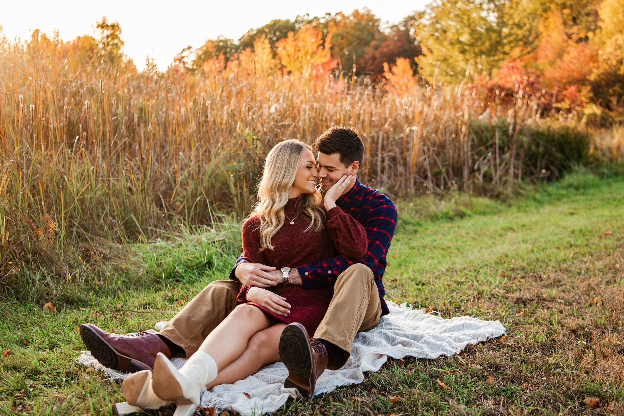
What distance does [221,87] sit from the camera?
5.59 metres

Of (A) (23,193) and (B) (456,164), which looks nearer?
(A) (23,193)

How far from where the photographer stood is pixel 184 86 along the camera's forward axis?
5360mm

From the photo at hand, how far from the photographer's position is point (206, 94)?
17.7ft

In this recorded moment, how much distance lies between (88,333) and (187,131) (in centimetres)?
329

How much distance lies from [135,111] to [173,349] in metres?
3.18

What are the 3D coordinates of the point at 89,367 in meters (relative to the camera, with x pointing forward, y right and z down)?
(2.29, -1.13, 0.81)

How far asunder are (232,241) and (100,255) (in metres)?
1.17

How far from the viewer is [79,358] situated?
2.37 m

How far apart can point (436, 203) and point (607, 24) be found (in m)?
15.6

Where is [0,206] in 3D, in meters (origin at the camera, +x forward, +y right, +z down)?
(3.42, -2.36, -0.01)

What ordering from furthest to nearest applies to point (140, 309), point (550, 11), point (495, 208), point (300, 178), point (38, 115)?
point (550, 11) > point (495, 208) > point (38, 115) > point (140, 309) > point (300, 178)

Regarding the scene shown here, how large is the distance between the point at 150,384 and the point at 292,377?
0.58 meters

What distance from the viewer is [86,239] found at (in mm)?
3978

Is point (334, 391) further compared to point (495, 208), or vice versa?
point (495, 208)

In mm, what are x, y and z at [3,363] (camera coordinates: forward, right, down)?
(2355, -1614, 811)

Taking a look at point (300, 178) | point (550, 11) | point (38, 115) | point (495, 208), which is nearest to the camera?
point (300, 178)

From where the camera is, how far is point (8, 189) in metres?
3.57

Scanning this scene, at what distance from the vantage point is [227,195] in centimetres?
505

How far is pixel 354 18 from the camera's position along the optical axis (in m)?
27.7

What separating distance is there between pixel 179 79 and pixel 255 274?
389 cm

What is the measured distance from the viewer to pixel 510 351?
248 cm

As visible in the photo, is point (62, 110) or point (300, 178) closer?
point (300, 178)
